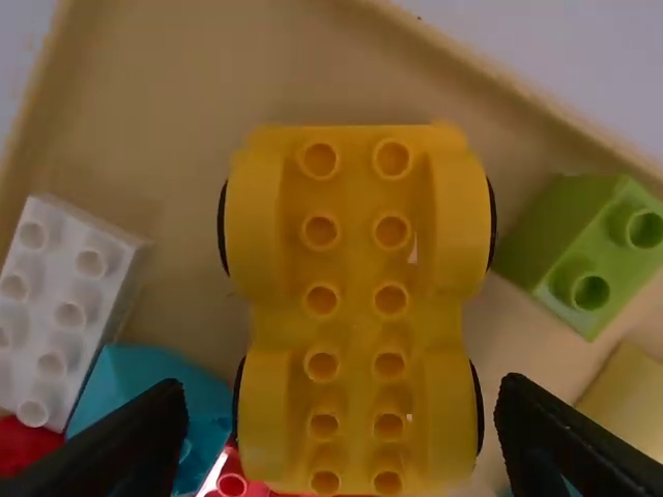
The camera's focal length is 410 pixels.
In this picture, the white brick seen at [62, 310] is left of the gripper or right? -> left
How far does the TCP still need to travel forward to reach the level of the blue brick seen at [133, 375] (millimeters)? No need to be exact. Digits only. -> 14
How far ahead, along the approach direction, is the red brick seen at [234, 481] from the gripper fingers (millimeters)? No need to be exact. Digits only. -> 10
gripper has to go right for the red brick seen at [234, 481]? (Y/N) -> N
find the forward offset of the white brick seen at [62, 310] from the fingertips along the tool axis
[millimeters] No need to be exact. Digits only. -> 23
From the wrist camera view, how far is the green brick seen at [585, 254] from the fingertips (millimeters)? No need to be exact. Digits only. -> 66
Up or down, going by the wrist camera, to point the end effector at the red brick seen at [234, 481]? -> down
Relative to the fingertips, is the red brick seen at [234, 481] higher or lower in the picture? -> lower
